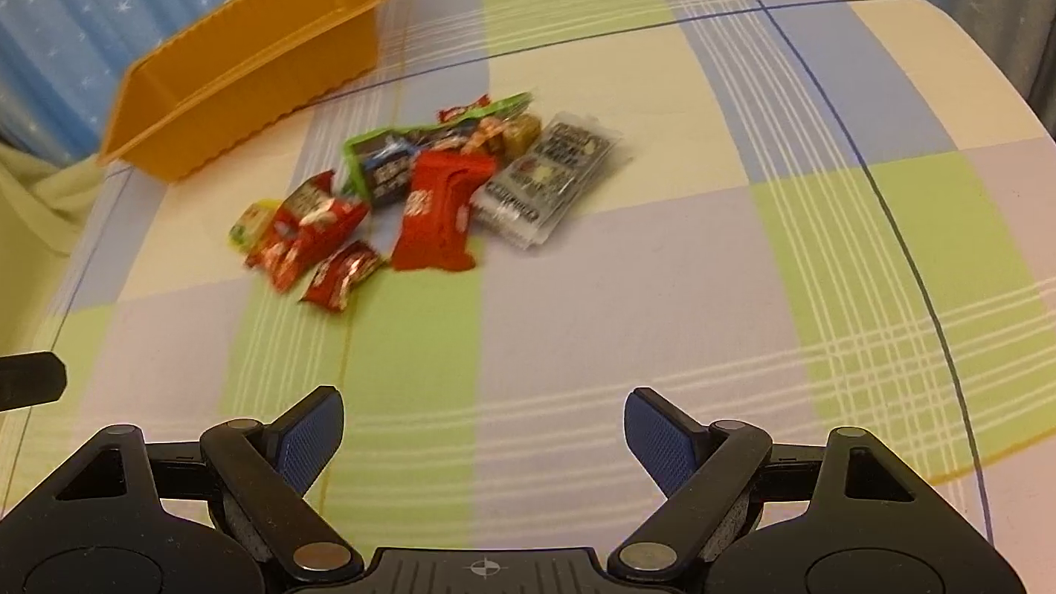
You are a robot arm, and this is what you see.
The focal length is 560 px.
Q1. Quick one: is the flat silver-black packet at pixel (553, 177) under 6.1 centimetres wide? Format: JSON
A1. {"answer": true}

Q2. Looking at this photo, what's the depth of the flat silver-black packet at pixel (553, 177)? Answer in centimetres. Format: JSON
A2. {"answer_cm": 29.0}

